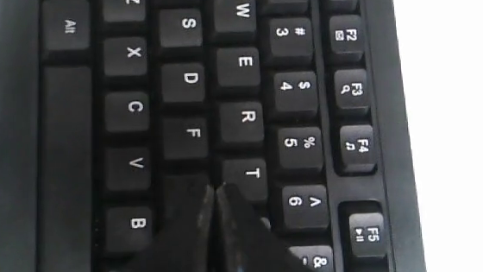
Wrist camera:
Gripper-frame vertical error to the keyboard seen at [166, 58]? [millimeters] The gripper should go 42 mm up.
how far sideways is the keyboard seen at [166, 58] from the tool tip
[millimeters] Maybe 16 mm left.
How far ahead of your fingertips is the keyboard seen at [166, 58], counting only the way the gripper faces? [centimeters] 4 cm.
